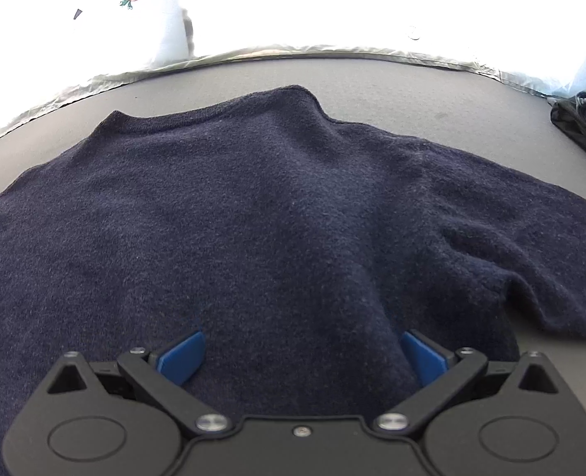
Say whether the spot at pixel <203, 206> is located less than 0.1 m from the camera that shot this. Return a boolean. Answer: False
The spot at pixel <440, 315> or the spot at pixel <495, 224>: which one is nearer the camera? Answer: The spot at pixel <440, 315> is closer to the camera.
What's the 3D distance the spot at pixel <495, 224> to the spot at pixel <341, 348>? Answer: The distance is about 0.155 m.
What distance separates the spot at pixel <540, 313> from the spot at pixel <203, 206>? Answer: I'd say 0.234 m.
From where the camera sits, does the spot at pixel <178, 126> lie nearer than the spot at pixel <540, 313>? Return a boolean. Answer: False
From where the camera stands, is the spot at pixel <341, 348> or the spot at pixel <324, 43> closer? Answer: The spot at pixel <341, 348>, I think.
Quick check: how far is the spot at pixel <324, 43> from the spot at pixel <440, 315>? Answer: Looks like 0.451 m.
